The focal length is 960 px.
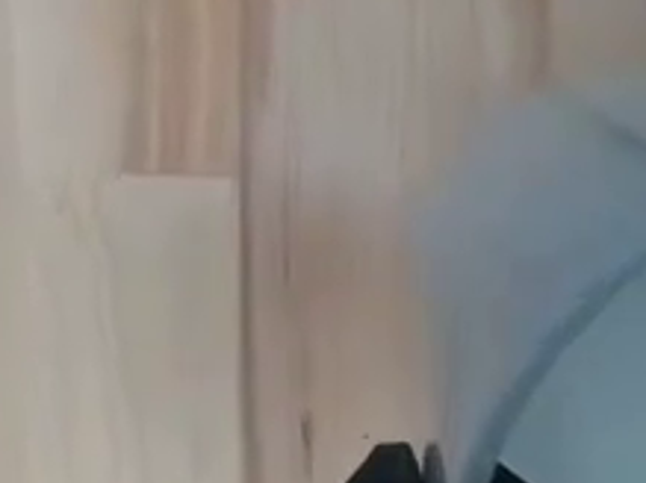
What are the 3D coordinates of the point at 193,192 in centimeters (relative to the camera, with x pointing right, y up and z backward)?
(-2.4, 0.9, -17.9)

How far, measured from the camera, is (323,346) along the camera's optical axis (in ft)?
0.588

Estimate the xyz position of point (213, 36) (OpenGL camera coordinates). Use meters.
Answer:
(-0.020, 0.037, -0.176)

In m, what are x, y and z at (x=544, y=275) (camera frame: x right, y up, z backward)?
(0.039, -0.006, -0.169)

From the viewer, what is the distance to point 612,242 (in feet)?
0.546

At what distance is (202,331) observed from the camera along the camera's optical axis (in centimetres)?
18.2

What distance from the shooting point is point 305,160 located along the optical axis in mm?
176

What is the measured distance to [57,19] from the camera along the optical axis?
0.587ft

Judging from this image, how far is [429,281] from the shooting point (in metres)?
0.175

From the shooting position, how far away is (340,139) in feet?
0.573

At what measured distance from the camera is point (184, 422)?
18.5 centimetres

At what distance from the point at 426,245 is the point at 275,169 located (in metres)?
0.031

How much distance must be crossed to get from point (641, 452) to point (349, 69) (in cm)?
8.6

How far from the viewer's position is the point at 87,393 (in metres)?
0.187

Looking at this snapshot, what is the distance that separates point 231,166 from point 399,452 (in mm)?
86

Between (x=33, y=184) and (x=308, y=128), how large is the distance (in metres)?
0.054

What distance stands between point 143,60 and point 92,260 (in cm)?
3.9
